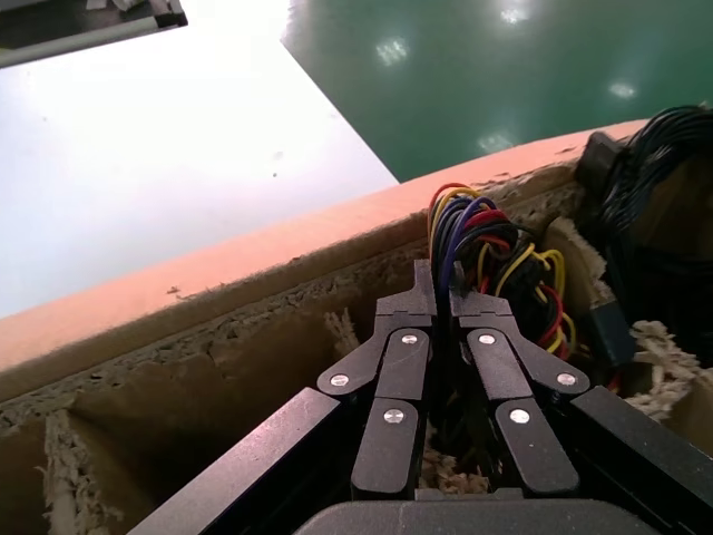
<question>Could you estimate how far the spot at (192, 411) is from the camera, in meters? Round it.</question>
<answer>Around 0.18m.</answer>
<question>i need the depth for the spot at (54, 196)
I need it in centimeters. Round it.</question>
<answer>Around 59cm.</answer>
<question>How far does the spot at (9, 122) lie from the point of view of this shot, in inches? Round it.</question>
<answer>Around 27in.</answer>
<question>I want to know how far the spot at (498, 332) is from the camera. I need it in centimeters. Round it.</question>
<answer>Around 11cm.</answer>
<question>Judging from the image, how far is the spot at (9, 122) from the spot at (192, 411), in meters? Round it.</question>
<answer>Around 0.67m.</answer>
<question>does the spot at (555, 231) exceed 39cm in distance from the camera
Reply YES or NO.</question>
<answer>NO.</answer>
